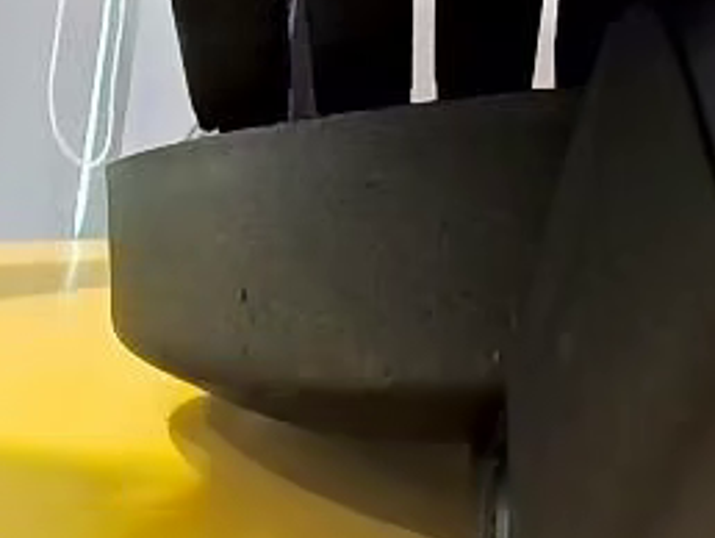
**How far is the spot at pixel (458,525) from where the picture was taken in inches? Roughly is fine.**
Estimated at 5 inches.

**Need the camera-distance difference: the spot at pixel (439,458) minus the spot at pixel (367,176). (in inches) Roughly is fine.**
Just about 2 inches.

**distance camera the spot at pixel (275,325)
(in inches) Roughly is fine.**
About 4 inches from the camera.

